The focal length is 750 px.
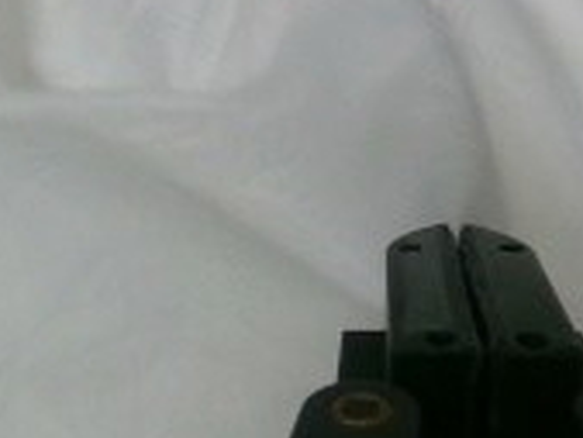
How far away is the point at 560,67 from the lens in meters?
0.190

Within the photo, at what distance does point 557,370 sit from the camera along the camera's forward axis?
0.242ft

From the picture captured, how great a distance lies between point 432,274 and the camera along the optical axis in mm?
93

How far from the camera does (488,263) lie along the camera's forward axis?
0.310ft

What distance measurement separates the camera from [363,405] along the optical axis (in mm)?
73

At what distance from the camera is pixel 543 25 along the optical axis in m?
0.197

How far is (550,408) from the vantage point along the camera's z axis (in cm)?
7.4

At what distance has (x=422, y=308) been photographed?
8.5cm
